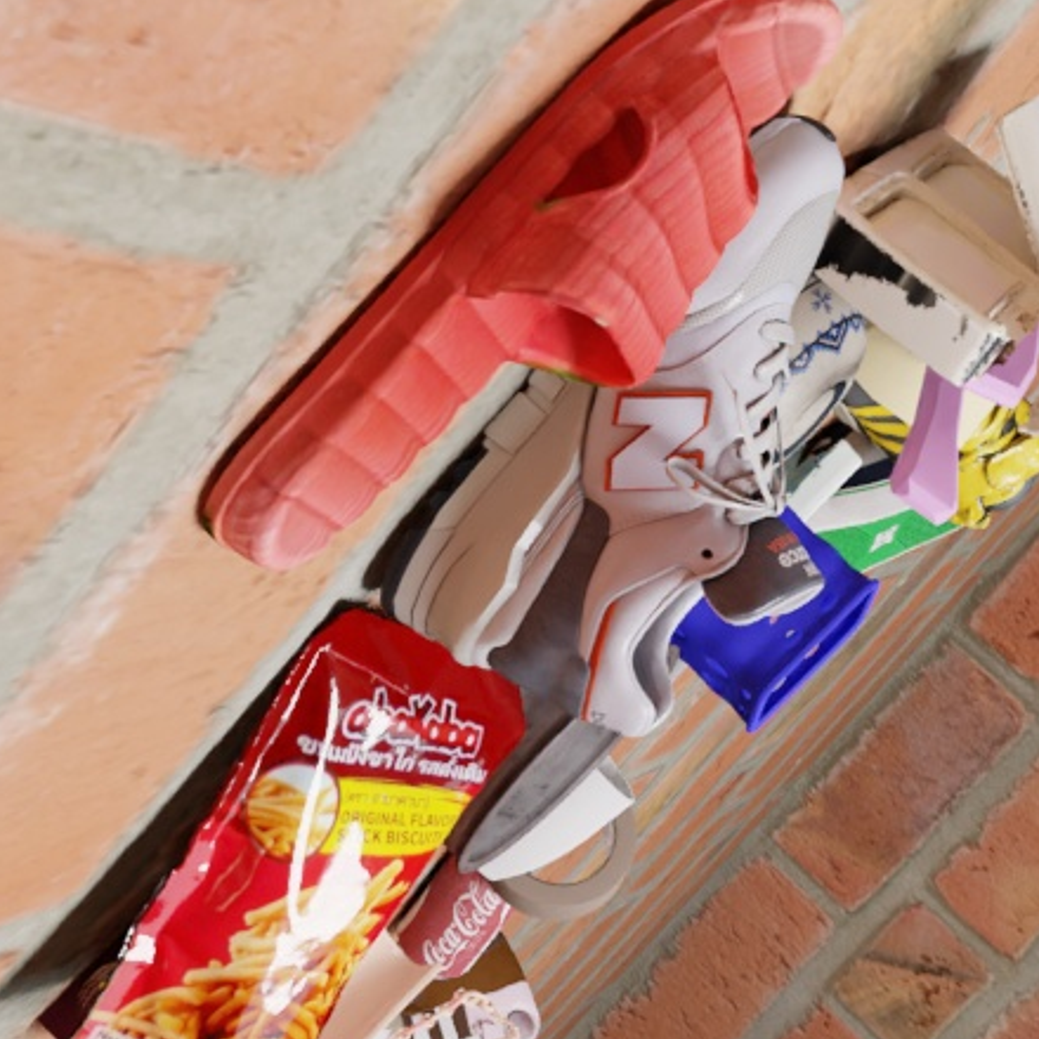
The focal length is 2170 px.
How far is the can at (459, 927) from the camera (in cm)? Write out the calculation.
Edges: (482, 877), (419, 965)
True size across the view: about 6.8 cm
Apparent size = sqrt((482 - 419)^2 + (965 - 877)^2) = 108 px
Distance from the camera = focal length * true size / apparent size = 2170 * 6.8 / 108 = 136.6 cm
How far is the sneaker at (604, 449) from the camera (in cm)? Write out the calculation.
Edges: (836, 144), (397, 618)
True size across the view: about 23.4 cm
Apparent size = sqrt((836 - 397)^2 + (618 - 144)^2) = 646 px
Distance from the camera = focal length * true size / apparent size = 2170 * 23.4 / 646 = 78.6 cm
